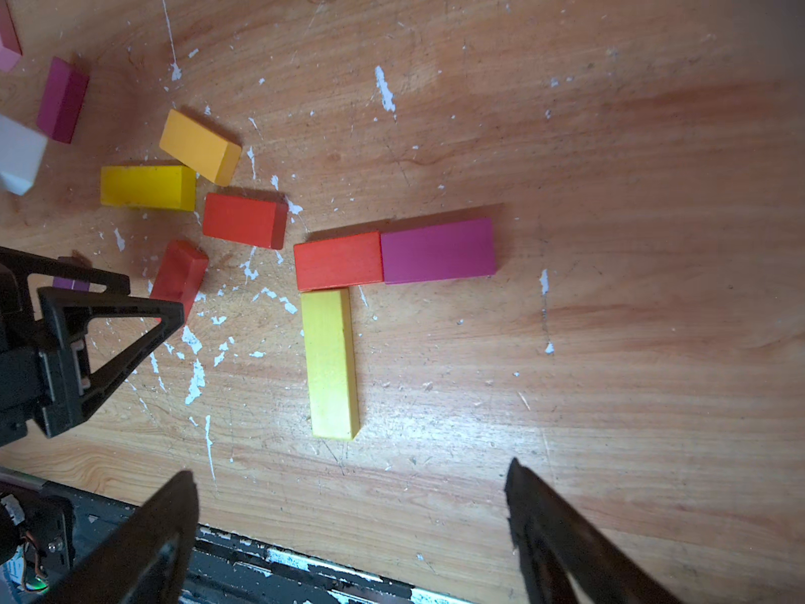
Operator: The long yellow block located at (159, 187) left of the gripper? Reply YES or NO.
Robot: YES
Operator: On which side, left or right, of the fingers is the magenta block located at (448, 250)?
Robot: right
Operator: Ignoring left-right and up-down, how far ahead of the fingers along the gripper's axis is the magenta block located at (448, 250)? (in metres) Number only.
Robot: 0.113
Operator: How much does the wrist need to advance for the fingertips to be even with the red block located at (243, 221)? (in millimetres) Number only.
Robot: 166
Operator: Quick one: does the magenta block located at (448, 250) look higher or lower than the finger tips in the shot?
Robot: higher
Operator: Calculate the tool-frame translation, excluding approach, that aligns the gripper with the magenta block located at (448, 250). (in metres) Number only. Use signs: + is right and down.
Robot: 0.050, -0.026
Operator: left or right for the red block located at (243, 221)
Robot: left
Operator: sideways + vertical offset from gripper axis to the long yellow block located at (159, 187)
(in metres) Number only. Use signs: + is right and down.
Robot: -0.148, -0.042
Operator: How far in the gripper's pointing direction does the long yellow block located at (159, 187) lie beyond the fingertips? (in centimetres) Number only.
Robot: 19.9
